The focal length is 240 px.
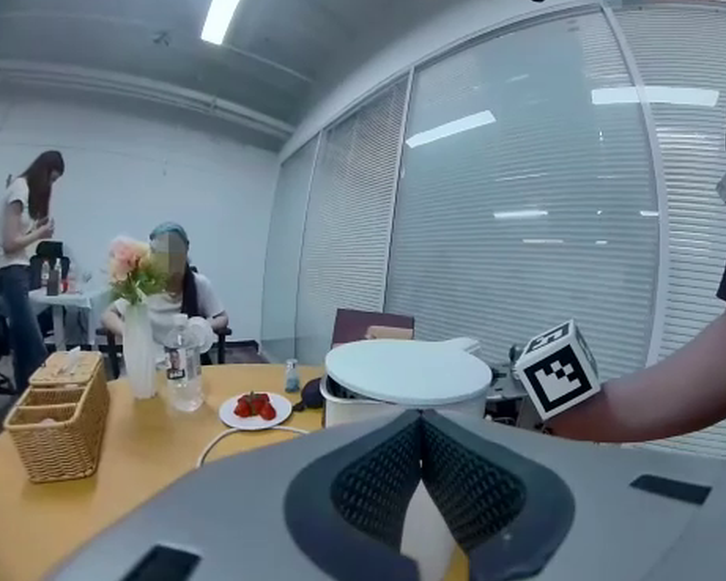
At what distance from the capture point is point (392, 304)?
1.165m

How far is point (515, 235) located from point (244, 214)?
3040 mm

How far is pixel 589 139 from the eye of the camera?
48.1 cm

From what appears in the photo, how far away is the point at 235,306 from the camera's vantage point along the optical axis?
2.906m

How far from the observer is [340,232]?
1592mm

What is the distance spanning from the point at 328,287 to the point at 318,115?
5.921 feet

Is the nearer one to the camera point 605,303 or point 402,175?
point 605,303

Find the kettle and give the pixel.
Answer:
(407, 373)

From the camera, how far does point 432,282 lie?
0.984 meters

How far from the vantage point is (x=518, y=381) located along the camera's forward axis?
217 millimetres

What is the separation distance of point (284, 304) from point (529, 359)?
2.352 metres

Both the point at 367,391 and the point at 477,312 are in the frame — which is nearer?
the point at 367,391

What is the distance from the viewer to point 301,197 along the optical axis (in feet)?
7.247

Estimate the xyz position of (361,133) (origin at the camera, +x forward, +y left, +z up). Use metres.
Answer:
(1.519, 0.051, 1.105)

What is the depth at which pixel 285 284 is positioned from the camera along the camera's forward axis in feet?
7.643

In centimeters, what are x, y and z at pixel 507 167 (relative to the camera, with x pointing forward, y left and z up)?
(72.5, -52.3, 47.5)

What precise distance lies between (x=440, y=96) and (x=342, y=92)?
1271 mm

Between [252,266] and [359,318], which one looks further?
[252,266]
